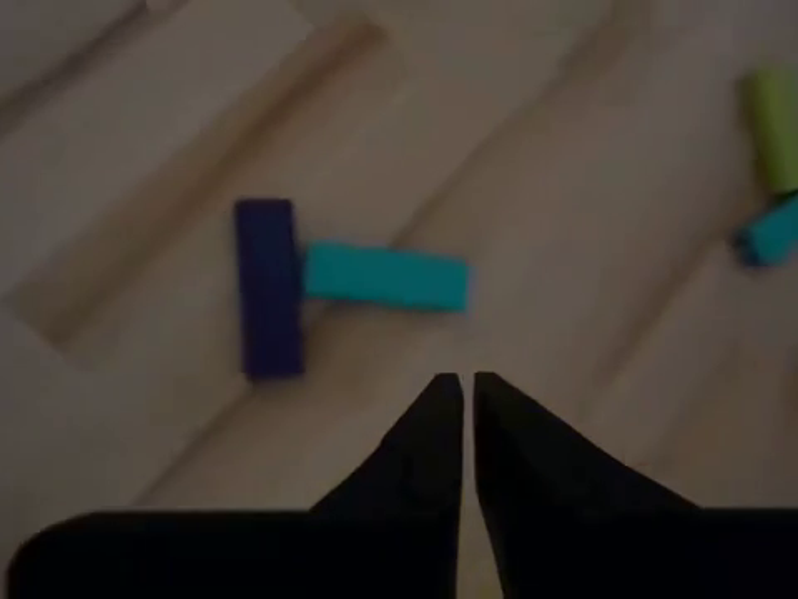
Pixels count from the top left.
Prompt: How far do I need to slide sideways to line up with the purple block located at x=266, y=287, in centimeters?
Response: Left 7.2 centimeters

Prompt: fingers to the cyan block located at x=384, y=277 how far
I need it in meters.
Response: About 0.136 meters

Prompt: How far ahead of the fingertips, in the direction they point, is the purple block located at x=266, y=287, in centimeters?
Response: About 11.6 centimeters

